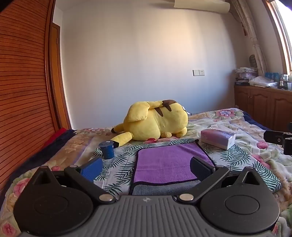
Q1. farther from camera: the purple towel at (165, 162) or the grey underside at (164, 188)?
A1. The purple towel

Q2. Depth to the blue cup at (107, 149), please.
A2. About 54.2 centimeters

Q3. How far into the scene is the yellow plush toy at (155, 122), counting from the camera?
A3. About 74.7 centimeters

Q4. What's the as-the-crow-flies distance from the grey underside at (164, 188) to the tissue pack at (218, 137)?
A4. About 33.8 centimeters

